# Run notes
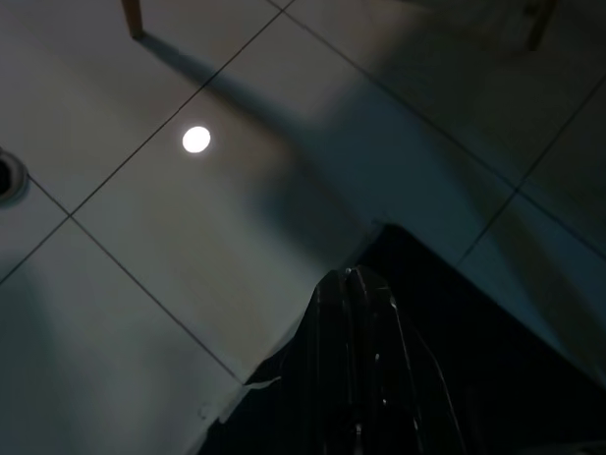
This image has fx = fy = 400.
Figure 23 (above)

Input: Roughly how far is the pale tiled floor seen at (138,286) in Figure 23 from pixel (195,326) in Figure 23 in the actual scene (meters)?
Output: about 0.114 m
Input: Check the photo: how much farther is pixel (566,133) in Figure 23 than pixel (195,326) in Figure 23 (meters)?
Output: about 0.166 m
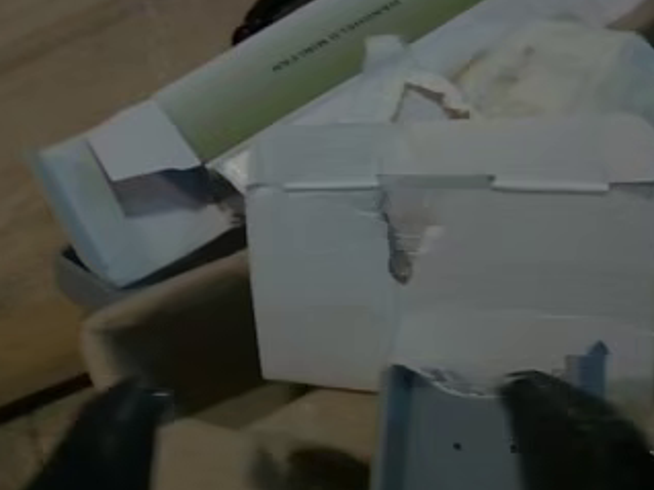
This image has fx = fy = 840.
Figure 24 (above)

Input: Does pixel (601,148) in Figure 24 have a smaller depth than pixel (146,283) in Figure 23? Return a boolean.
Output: true
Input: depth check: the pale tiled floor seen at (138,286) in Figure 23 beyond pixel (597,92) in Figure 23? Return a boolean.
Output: false
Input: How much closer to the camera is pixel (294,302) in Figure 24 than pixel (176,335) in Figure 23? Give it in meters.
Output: 0.450 m
